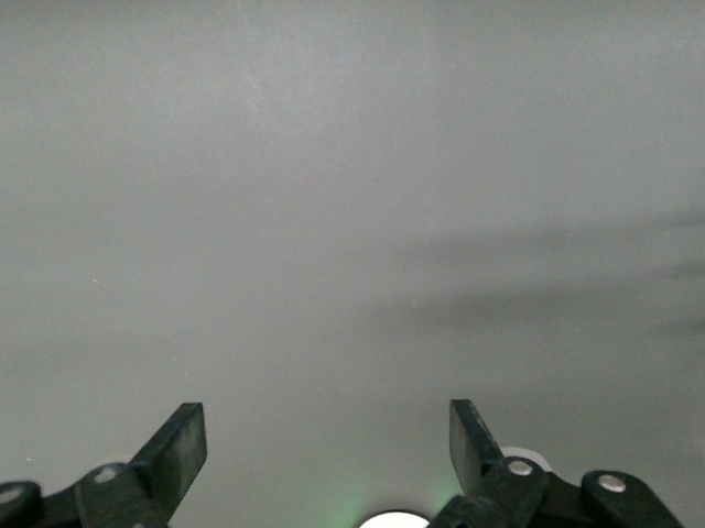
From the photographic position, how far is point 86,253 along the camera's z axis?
560mm

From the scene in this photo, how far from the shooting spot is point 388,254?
0.54 meters

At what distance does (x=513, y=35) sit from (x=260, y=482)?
2.268 ft

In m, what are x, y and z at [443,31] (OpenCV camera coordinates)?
(0.096, -0.262, 0.467)

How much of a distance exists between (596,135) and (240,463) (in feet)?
2.15

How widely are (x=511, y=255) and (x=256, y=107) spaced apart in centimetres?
35.8

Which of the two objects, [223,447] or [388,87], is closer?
[388,87]

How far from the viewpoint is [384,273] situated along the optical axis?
547mm

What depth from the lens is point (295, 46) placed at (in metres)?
0.48

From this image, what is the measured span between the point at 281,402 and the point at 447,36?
513mm

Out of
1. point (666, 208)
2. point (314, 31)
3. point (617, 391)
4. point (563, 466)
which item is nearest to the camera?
point (314, 31)

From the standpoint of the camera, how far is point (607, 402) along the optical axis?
58.2cm

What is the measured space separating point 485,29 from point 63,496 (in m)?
0.53

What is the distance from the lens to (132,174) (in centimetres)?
52.8

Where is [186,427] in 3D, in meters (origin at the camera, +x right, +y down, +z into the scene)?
(-0.054, 0.051, 0.135)

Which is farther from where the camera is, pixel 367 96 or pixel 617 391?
pixel 617 391

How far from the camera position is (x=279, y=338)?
1.905ft

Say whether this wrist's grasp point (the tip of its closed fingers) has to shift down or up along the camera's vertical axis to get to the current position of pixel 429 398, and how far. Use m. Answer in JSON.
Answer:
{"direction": "down", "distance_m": 0.119}

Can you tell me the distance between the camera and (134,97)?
502 mm

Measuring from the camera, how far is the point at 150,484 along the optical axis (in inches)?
4.47

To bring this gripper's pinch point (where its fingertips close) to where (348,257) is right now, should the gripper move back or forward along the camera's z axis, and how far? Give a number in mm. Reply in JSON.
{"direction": "forward", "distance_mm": 380}

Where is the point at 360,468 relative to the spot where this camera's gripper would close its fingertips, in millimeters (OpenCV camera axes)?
(17, 235, 469)

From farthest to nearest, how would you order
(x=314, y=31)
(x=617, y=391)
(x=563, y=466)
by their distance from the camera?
(x=563, y=466) → (x=617, y=391) → (x=314, y=31)

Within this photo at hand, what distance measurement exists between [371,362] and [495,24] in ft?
1.42

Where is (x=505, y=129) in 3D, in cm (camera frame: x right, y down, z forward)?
(17.3, -16.2, 49.2)

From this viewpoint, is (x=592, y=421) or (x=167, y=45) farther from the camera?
(x=592, y=421)

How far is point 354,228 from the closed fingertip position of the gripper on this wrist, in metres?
0.39
